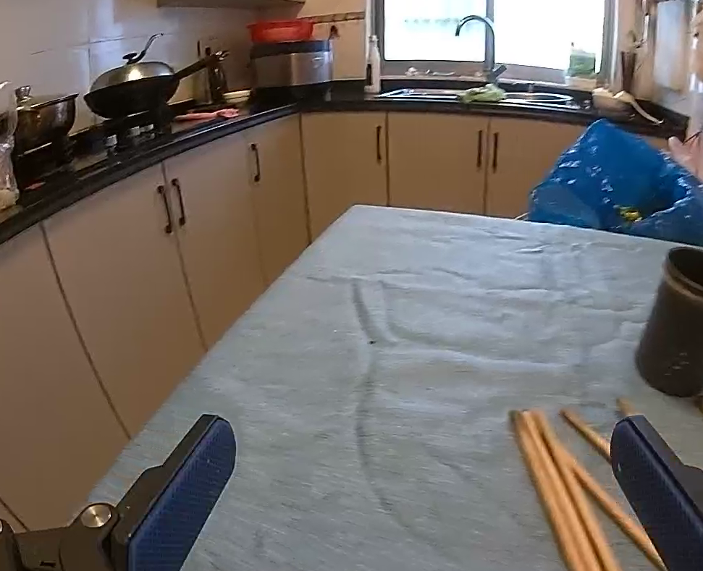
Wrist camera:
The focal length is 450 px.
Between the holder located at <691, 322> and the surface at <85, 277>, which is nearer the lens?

The holder located at <691, 322>

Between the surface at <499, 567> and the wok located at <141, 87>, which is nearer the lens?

The surface at <499, 567>

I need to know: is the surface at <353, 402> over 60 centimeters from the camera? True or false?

False

